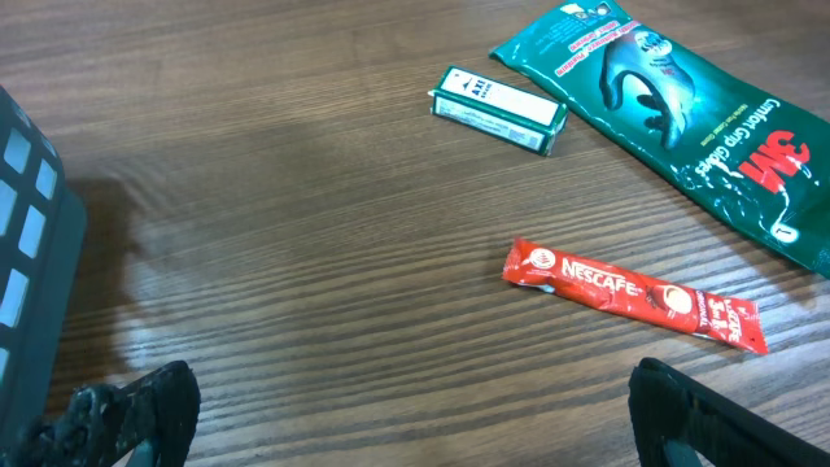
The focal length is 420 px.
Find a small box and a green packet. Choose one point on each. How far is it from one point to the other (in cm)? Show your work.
Small box: pixel (476, 101), depth ~ 30.1 cm
Green packet: pixel (728, 140), depth ~ 30.3 cm
Gap across the image ~ 18.6 cm
Depth gap = 30.3 - 30.1 = 0.2 cm
Distance = sqrt(gap across the image**2 + depth gap**2) = sqrt(18.6**2 + 0.2**2) = 18.6 cm
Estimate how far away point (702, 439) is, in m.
0.069
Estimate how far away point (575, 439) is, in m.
0.218
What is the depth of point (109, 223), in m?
0.272
